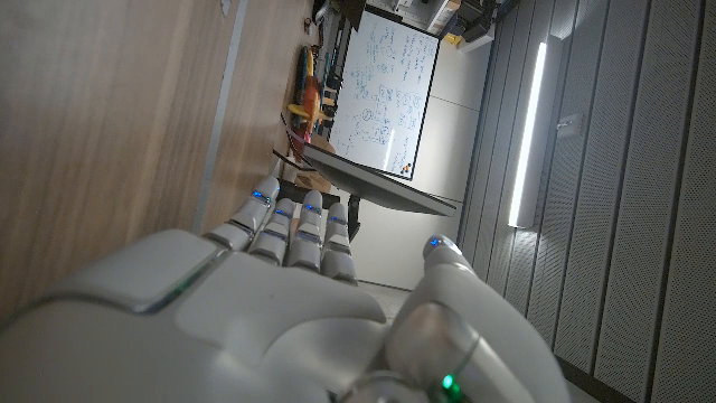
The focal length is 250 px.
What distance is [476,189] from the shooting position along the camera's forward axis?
229.0 centimetres

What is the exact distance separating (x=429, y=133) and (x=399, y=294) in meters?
1.430

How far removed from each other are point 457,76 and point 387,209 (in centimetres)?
140.9

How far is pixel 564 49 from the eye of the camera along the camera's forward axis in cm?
164.9

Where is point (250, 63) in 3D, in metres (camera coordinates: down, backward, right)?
(-0.153, -0.285, -0.119)

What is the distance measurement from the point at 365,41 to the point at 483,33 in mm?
1061

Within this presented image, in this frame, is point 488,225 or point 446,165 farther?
point 446,165

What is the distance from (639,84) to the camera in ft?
3.975

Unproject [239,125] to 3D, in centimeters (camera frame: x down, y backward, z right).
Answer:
(-8.9, -29.2, -13.3)

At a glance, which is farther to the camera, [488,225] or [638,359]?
[488,225]

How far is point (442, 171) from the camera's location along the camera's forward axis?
242.6cm

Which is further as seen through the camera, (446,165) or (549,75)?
(446,165)

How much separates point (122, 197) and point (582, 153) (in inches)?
76.32

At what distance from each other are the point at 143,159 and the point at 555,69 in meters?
2.291

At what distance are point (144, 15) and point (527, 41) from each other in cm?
265.9

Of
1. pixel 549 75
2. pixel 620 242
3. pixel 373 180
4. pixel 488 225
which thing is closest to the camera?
pixel 373 180

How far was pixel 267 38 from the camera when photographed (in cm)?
33.1

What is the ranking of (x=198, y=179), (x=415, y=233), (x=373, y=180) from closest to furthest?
(x=198, y=179)
(x=373, y=180)
(x=415, y=233)

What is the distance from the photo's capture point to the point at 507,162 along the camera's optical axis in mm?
1974

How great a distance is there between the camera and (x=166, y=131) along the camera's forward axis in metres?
0.164

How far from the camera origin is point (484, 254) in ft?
6.634

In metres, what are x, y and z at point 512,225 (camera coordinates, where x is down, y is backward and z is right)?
(0.112, -1.677, 1.080)

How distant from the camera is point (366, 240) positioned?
229.3 cm
